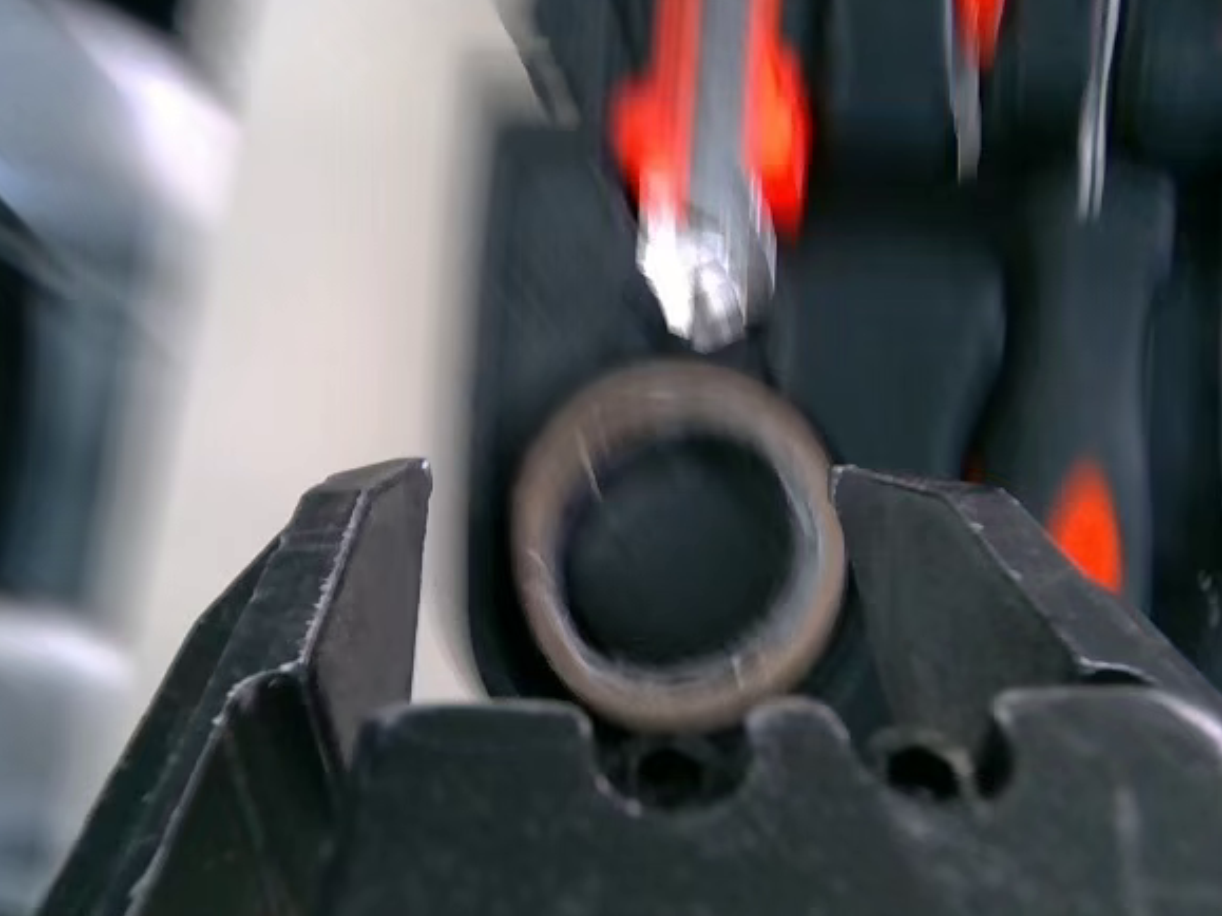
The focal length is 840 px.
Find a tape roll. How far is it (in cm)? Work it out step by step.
Pixel: (676, 545)
Endpoints: (648, 366), (704, 729)
Apparent size = sqrt((704 - 648)^2 + (729 - 366)^2) = 367 px
Real size: about 5.4 cm
Distance from the camera = focal length * real size / apparent size = 840 * 5.4 / 367 = 12.4 cm
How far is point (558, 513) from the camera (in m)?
0.128
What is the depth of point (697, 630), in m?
0.126
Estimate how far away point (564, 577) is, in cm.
12.8
